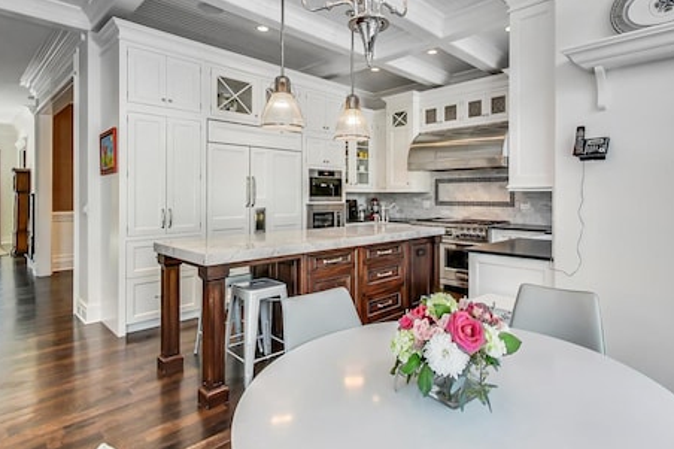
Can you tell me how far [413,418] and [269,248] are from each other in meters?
1.68

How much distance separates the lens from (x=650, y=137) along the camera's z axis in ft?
6.90

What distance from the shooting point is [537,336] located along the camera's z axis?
5.22 ft

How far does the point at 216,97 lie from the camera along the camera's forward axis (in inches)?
164

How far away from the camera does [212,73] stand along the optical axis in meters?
4.11

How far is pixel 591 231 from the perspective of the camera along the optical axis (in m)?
2.36

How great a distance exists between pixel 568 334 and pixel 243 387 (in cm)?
193

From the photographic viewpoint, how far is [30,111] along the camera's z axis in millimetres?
7633

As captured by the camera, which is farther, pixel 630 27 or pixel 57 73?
pixel 57 73

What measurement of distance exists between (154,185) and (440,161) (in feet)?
12.1

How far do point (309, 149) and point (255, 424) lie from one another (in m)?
4.37

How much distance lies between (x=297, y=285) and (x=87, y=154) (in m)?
2.77

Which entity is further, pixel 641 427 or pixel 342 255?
pixel 342 255

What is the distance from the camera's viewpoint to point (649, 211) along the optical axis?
214 cm

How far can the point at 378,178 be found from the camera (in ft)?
21.2

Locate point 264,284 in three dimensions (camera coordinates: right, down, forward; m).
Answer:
(-0.50, 0.40, 2.89)

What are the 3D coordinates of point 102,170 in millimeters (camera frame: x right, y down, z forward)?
(-2247, -531, 3947)

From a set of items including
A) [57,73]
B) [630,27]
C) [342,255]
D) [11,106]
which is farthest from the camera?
[11,106]

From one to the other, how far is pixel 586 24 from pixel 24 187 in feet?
30.6

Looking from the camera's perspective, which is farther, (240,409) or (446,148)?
(446,148)

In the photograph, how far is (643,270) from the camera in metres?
2.20

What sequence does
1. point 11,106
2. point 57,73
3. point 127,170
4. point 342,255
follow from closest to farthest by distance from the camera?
point 342,255 < point 127,170 < point 57,73 < point 11,106

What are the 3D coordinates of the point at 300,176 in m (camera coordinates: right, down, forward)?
(-0.45, -0.61, 5.07)
